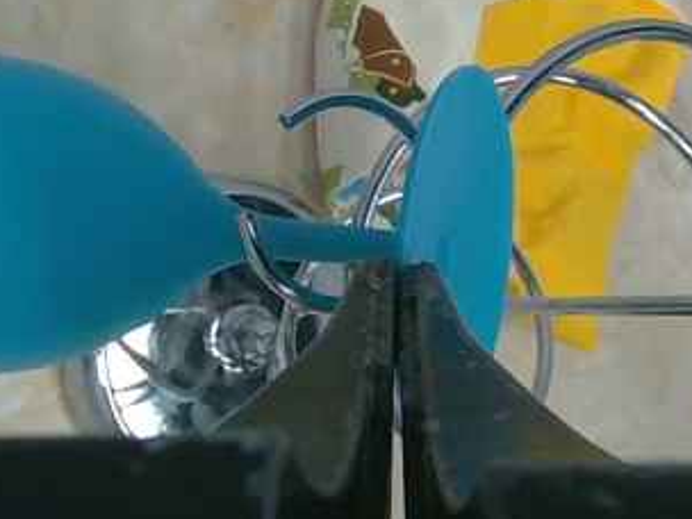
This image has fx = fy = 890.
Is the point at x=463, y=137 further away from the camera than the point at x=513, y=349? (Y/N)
N
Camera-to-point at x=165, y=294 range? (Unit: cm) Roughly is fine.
approximately 17 cm
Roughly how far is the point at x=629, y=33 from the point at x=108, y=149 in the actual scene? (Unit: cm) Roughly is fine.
approximately 13 cm
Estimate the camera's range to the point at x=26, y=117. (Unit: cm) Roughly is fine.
approximately 16 cm
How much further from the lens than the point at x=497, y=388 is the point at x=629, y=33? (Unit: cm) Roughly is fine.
approximately 12 cm
